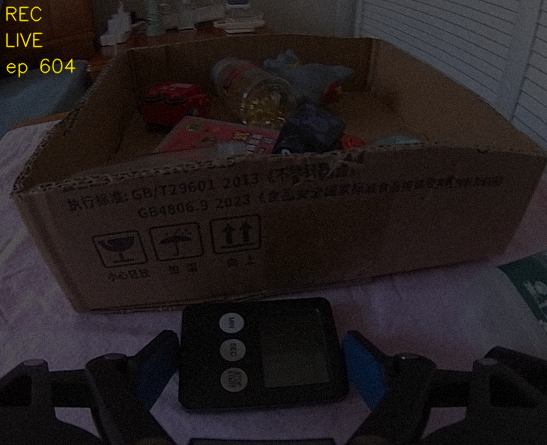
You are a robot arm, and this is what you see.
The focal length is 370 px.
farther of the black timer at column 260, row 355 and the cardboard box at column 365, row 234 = cardboard box
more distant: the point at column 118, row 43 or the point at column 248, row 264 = point at column 118, row 43
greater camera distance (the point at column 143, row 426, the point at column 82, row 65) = point at column 82, row 65
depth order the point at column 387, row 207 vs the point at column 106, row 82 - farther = point at column 106, row 82
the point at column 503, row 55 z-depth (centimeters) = 54.4
